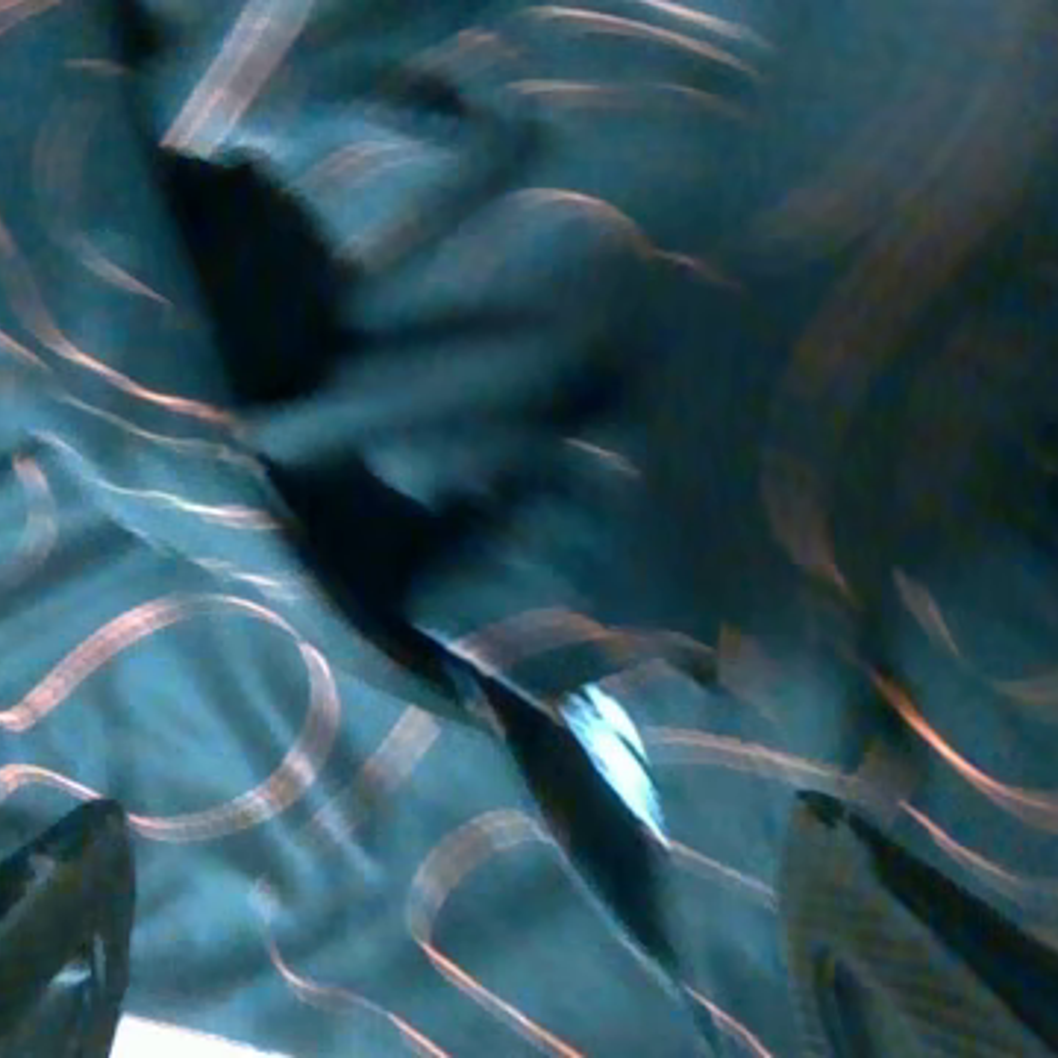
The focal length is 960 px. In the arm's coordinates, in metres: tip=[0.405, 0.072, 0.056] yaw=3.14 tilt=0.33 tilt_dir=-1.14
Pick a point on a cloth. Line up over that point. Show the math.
Cloth: pixel (154, 354)
Where the gripper would land: (507, 679)
Error right in the image ≈ -0.059 m
Error up in the image ≈ 0.054 m
Image right, in the arm's axes = (cos(yaw), sin(yaw)) = (cos(3.14), sin(3.14)) = (-1.000, 0.002)
Image up, in the arm's axes = (-sin(yaw), cos(yaw)) = (-0.002, -1.000)
Move = error right × image right + error up × image up = -0.059 × (-1.000, 0.002) + 0.054 × (-0.002, -1.000) = (0.059, -0.054) m
Goal = tip + move = (0.405, 0.072) + (0.059, -0.054) = (0.464, 0.018) m
Distance to move = √(0.059² + (-0.054)²) = 0.080 m
Lined up before the move (within 0.02 m)? 0.080 ≥ 0.02, so no
